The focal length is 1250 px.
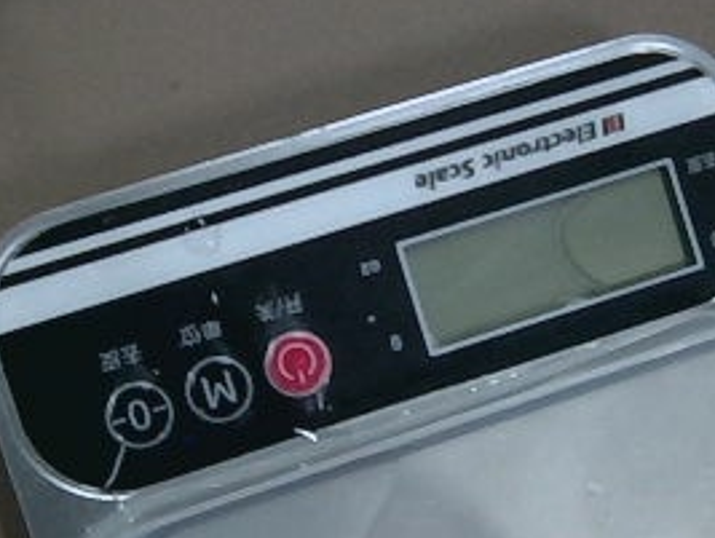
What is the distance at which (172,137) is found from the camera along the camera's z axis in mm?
239

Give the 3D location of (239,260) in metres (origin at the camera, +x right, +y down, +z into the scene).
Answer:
(-0.021, -0.001, 0.219)

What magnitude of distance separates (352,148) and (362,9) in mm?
36

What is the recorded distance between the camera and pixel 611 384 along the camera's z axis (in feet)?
0.71

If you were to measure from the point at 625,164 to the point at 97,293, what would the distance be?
3.90 inches

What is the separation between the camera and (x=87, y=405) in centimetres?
21.4

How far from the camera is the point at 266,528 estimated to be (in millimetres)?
204

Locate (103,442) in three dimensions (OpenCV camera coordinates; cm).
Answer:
(-4.4, 3.0, 21.4)

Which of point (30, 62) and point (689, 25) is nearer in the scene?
point (30, 62)

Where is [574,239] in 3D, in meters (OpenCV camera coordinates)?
(0.040, -0.005, 0.231)

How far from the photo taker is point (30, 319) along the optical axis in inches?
8.39

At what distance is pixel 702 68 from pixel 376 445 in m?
0.10

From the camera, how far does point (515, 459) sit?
212mm

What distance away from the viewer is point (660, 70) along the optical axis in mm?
234

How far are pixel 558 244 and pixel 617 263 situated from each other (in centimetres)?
1.2

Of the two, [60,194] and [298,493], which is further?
[60,194]

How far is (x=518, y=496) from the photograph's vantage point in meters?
0.21

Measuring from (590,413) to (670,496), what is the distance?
20mm

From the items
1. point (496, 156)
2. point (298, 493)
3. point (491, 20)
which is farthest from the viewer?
point (491, 20)

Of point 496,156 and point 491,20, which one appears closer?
point 496,156

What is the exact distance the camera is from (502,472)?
0.21 metres

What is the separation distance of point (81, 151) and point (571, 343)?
99 mm

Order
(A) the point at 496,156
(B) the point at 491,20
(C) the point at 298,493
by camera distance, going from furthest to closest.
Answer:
(B) the point at 491,20 > (A) the point at 496,156 > (C) the point at 298,493
